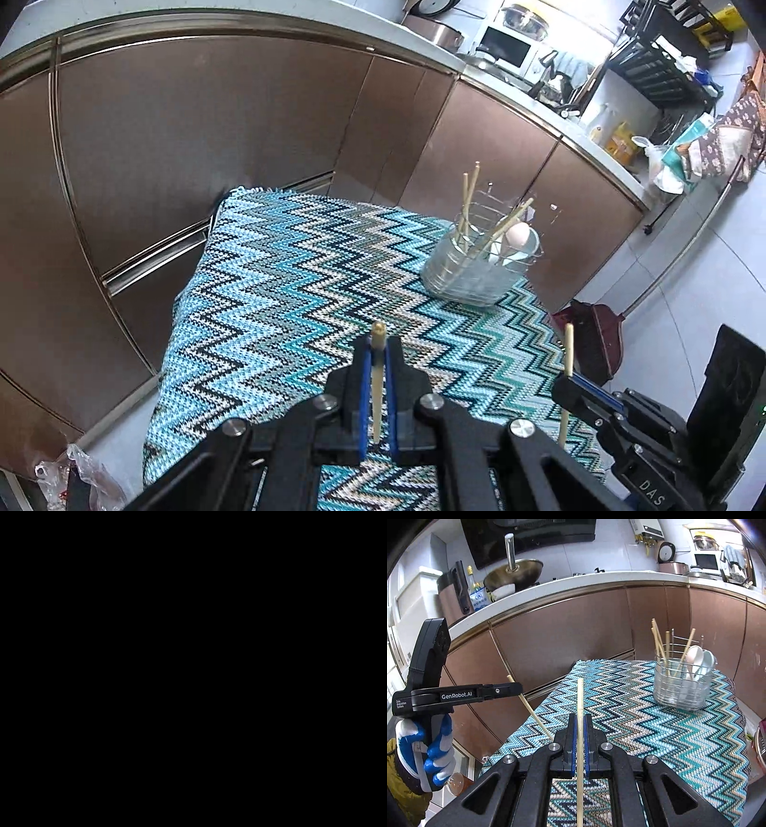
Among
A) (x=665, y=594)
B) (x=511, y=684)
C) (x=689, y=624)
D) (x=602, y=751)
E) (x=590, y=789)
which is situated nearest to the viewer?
(x=602, y=751)

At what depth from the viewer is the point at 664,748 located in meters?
0.231

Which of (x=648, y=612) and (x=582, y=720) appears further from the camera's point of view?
(x=648, y=612)

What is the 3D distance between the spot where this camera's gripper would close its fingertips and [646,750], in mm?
198

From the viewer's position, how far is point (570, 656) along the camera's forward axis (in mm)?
582

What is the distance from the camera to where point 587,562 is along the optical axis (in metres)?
0.858

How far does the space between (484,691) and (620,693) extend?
34.0cm

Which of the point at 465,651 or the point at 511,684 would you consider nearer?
the point at 511,684

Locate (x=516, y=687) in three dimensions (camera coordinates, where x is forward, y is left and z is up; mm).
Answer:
(179, 83, -9)

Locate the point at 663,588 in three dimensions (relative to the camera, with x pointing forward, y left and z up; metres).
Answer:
(0.575, -0.446, 0.493)

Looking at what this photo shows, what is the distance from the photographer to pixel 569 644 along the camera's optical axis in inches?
21.89

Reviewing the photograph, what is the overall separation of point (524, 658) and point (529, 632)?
0.329 ft

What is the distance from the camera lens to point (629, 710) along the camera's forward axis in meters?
0.337

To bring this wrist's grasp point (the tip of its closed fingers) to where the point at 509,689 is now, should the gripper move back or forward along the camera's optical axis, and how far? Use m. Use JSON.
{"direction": "forward", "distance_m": 0.041}

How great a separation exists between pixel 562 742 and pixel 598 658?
573 millimetres

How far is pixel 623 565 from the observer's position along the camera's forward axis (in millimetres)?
944

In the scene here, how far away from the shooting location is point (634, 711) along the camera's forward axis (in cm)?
33.1

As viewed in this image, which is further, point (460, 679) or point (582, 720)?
point (460, 679)

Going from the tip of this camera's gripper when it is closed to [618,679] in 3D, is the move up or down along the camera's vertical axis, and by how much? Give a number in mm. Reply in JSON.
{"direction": "up", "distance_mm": 40}

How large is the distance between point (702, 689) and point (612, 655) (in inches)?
18.13

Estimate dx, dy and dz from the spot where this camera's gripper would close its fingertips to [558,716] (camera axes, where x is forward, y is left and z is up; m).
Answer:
(0.254, 0.060, -0.060)

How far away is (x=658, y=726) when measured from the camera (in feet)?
0.907

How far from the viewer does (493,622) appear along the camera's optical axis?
407 mm

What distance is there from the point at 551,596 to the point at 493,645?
0.264 m

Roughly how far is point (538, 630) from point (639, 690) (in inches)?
15.26

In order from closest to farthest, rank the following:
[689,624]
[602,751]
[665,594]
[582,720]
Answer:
[602,751], [582,720], [665,594], [689,624]

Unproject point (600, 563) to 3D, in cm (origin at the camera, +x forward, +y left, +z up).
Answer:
(89.0, -16.8, 94.5)
